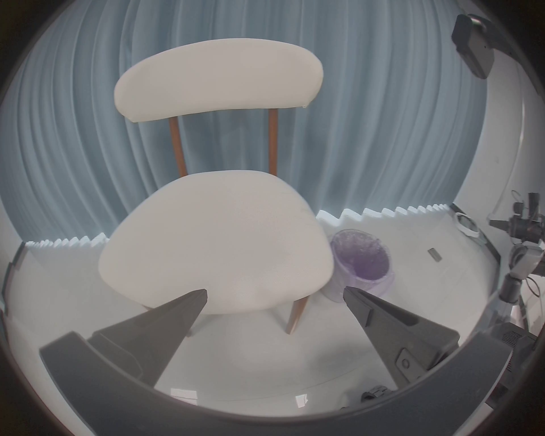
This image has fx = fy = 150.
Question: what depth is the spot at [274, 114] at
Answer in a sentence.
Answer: I'd estimate 0.367 m.

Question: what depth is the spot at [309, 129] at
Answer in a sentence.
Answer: I'd estimate 0.622 m.

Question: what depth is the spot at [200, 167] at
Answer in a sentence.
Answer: I'd estimate 0.569 m.

